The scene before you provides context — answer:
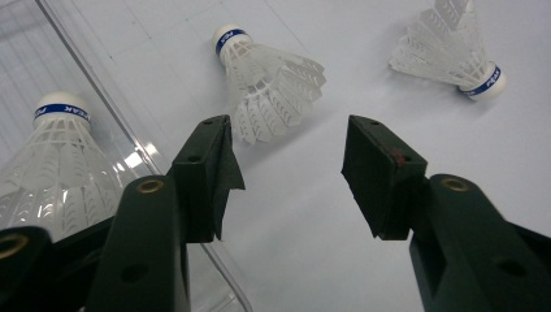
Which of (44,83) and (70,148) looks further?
(44,83)

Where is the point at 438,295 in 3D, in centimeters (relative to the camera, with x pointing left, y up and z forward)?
(-3.7, -3.2, 6.4)

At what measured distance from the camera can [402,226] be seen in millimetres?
87

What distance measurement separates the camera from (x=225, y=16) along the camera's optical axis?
213 millimetres

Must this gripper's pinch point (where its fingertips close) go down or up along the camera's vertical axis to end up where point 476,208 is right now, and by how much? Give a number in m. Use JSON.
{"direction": "down", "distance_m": 0.017}

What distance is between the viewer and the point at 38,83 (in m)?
0.182

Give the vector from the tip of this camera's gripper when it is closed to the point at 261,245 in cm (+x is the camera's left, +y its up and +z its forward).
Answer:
(1.4, -6.0, 6.8)

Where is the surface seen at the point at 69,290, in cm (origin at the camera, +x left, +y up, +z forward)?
(4.7, -3.1, 6.4)

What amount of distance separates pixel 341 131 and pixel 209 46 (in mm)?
114

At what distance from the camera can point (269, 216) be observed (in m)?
0.180

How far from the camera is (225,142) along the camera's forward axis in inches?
4.31

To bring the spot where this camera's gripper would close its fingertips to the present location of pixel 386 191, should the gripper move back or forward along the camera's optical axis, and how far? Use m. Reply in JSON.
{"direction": "back", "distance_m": 0.023}

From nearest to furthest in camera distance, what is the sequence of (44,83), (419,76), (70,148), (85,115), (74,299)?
(74,299) < (70,148) < (85,115) < (44,83) < (419,76)

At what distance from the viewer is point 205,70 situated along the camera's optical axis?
0.200 metres

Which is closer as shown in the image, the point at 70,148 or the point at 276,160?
the point at 70,148

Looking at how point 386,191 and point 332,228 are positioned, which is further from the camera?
point 332,228

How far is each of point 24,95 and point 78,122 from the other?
0.061 m

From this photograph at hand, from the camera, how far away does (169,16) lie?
20.7cm

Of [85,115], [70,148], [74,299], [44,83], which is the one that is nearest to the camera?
[74,299]

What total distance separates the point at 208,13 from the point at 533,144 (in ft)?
0.888

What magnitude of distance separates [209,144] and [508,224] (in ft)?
0.264

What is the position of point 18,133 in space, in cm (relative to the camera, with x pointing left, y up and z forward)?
(15.9, 1.4, 17.3)

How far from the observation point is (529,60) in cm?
23.8

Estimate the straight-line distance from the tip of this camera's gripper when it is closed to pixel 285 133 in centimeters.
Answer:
8.9

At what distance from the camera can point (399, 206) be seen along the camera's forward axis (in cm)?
8.4

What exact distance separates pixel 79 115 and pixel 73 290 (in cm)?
12.4

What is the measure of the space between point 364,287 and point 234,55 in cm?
16.5
